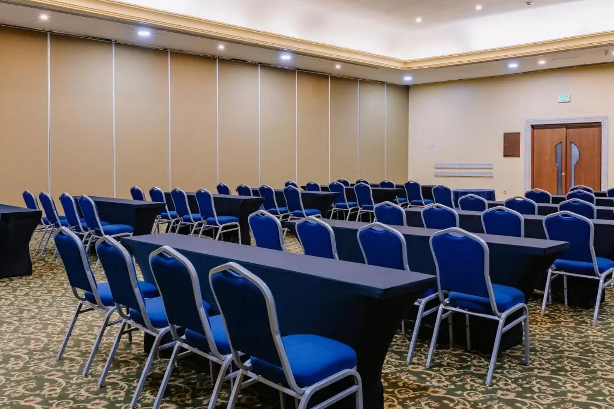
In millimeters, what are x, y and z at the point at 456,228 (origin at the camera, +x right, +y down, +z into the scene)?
(1008, 165, 3629)

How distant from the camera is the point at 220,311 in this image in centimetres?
258

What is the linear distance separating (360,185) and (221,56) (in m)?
4.86

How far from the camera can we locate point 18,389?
3.57 metres

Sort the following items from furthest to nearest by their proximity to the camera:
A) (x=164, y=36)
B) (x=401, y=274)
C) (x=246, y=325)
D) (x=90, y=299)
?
(x=164, y=36) > (x=90, y=299) > (x=401, y=274) > (x=246, y=325)

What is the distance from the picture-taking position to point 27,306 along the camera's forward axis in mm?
5604

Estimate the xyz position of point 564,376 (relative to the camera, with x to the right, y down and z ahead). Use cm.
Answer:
(171, 114, 353)

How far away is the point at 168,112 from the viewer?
1250cm

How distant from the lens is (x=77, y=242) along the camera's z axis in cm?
366

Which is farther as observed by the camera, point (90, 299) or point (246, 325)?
point (90, 299)

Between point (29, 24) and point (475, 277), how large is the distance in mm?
9860

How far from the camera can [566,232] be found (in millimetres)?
4872

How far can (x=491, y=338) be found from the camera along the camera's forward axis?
4011 mm

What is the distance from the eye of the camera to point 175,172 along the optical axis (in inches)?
502

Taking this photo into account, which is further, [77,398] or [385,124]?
[385,124]

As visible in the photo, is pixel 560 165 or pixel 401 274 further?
pixel 560 165

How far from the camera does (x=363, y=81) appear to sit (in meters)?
16.5

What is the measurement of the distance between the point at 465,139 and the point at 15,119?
11.9m

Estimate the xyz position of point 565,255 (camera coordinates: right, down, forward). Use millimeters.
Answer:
(2438, 480, 5008)

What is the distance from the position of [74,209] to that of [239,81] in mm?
6720

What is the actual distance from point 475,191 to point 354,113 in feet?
21.2

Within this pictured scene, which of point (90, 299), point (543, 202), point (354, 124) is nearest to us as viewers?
point (90, 299)

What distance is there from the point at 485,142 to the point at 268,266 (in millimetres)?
14173
